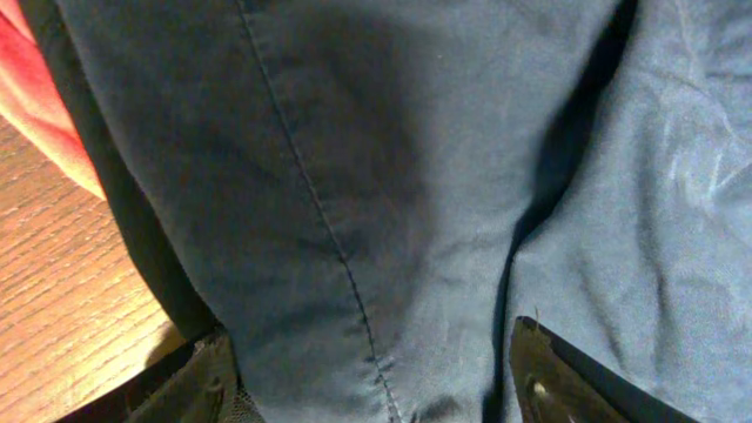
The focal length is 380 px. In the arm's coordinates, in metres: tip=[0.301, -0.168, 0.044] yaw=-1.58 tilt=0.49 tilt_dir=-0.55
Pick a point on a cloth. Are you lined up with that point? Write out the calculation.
Cloth: pixel (427, 168)
Going straight down, the gripper lands at: (360, 333)
Offset right in the image ≈ 0.025 m
Offset up in the image ≈ 0.047 m
Image right, in the arm's axes = (cos(yaw), sin(yaw)) = (cos(-1.58), sin(-1.58)) = (-0.009, -1.000)
Image up, in the arm's axes = (-sin(yaw), cos(yaw)) = (1.000, -0.009)
Move = offset right × image right + offset up × image up = 0.025 × (-0.009, -1.000) + 0.047 × (1.000, -0.009) = (0.047, -0.025) m
Target = tip + move = (0.301, -0.168) + (0.047, -0.025) = (0.348, -0.193) m
Distance to move = √(0.047² + (-0.025)²) = 0.053 m
Lined up (within 0.02 m)? 0.053 ≥ 0.02, so no
